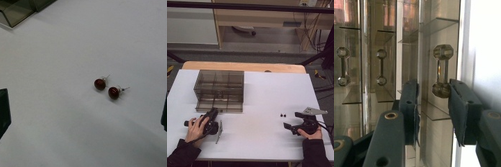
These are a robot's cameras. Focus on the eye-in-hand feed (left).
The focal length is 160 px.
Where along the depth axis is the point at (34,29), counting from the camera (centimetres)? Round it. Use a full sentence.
From the viewpoint of this photo, the point at (34,29) is 25 centimetres away.
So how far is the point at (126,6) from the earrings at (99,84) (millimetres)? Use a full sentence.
Going straight from the point at (126,6) to the earrings at (99,84) covers 159 millimetres.
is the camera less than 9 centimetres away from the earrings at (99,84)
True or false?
False.
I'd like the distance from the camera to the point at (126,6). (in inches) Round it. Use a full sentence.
Relative to the camera, the point at (126,6) sits at a depth of 10 inches.
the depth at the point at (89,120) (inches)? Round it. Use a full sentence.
The point at (89,120) sits 5 inches from the camera.
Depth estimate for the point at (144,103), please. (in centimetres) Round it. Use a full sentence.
Seen from the camera, the point at (144,103) lies at a depth of 14 centimetres.
